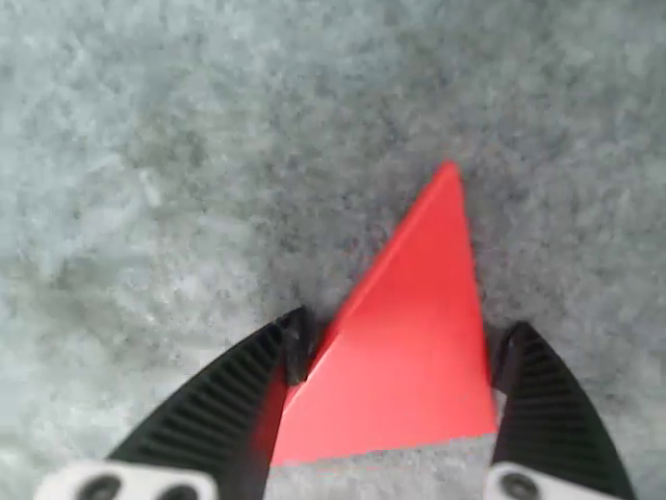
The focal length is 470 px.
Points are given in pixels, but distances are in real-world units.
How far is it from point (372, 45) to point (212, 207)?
1.86 inches

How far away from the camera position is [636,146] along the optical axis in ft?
0.303

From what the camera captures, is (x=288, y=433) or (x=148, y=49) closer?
(x=148, y=49)

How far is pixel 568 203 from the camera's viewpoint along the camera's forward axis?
97 mm

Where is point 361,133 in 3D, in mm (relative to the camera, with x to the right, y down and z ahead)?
(7, -23, 96)

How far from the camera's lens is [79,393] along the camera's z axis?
0.417 feet

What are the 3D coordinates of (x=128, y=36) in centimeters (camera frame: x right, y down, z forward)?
(-3.9, -4.1, 9.3)

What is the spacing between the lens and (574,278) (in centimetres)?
10.3

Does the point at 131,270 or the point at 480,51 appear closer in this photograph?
the point at 480,51

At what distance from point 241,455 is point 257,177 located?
0.054 meters

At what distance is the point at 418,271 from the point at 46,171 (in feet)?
0.277

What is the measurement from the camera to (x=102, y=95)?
9.8 centimetres

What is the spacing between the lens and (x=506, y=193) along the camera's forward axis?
0.321 feet

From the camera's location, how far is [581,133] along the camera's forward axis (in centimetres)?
9.2

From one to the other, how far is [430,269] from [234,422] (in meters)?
0.050

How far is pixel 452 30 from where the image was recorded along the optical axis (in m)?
0.088
